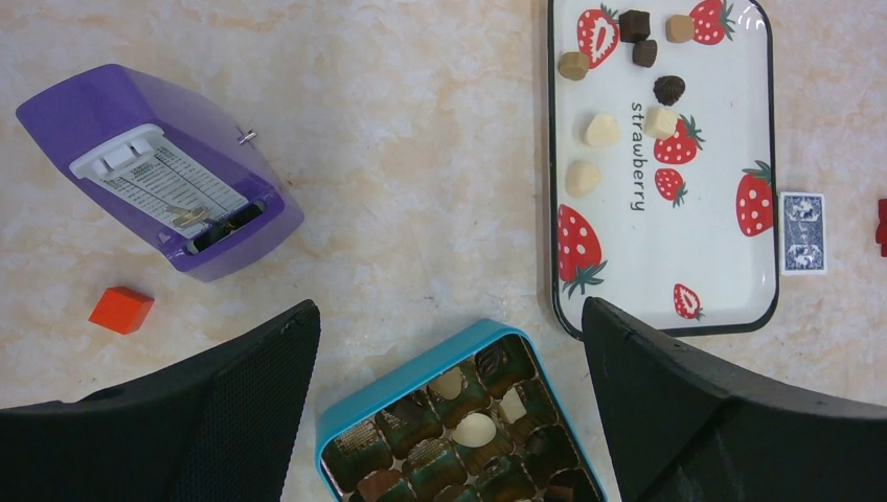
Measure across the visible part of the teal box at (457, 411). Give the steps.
True size: about 18.7 cm
Opposite edges: (326, 411), (561, 411)
Size in the image = 561 - 326 = 235 px
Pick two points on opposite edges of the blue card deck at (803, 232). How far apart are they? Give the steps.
True size: about 8.7 cm
Opposite edges: (803, 194), (803, 274)
Size in the image = 274 - 194 = 80 px
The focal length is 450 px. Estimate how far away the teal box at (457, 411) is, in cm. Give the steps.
Distance from the camera = focal length * true size / size in the image = 450 * 18.7 / 235 = 35.8 cm
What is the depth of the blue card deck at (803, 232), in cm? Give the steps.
Distance from the camera = focal length * true size / size in the image = 450 * 8.7 / 80 = 48.9 cm
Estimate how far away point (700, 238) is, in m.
0.465
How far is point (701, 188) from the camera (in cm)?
46.7
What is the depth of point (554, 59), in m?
0.422
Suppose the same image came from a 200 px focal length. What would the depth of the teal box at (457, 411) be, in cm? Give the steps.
Distance from the camera = focal length * true size / size in the image = 200 * 18.7 / 235 = 15.9 cm
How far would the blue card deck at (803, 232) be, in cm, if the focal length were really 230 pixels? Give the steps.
Distance from the camera = focal length * true size / size in the image = 230 * 8.7 / 80 = 25.0 cm
